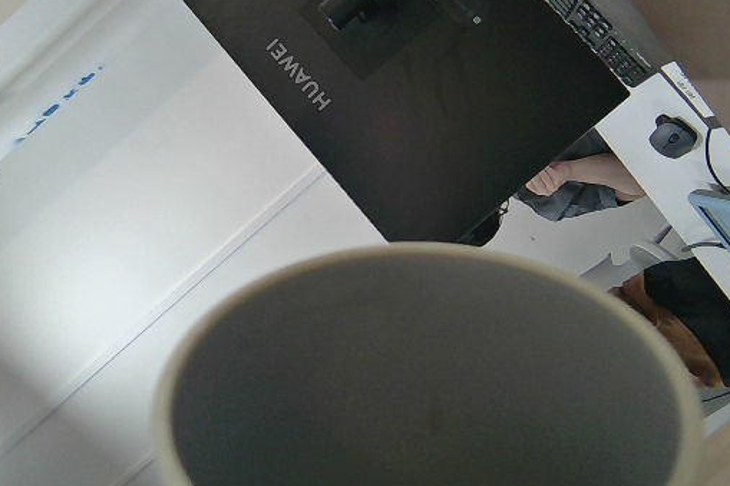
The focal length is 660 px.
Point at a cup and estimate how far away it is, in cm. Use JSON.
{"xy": [400, 386], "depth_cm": 15.3}
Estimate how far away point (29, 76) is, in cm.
204.8
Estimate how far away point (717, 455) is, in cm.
151.3
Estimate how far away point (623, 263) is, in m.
2.15
